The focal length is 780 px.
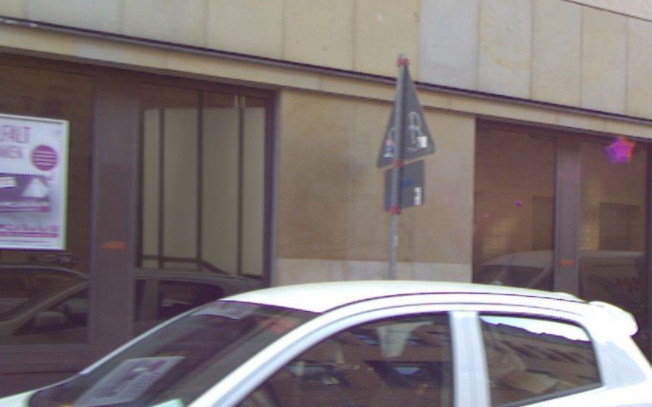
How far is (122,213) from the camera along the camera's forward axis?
19.1ft

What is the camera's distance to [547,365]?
3535 millimetres

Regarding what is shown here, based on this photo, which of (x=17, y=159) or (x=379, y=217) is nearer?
(x=17, y=159)

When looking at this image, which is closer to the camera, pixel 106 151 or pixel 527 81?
pixel 106 151

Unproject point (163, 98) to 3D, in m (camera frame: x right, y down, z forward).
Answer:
(-1.20, -0.74, 6.03)

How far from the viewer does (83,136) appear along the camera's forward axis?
222 inches

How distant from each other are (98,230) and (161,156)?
695 mm

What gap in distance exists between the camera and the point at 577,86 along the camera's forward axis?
24.4ft

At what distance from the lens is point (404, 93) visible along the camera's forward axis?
6129 mm

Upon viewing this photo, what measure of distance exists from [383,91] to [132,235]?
229cm

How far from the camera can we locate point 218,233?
20.0ft

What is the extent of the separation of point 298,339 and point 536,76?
17.2 ft

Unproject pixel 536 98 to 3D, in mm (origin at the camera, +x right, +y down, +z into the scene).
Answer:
(1963, -933, 7208)

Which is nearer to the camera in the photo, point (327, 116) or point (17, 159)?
point (17, 159)

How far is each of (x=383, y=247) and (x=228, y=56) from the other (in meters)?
1.86

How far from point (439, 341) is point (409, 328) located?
0.60ft

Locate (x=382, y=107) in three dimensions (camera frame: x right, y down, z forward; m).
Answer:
(0.48, -0.77, 6.55)

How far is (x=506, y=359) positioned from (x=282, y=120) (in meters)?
3.09

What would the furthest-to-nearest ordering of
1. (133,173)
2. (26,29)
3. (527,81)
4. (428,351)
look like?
(527,81) > (133,173) > (26,29) > (428,351)

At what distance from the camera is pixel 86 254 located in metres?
5.67

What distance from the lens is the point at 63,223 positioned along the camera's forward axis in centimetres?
561

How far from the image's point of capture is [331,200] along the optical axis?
6.30 metres

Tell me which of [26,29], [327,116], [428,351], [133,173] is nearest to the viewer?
[428,351]
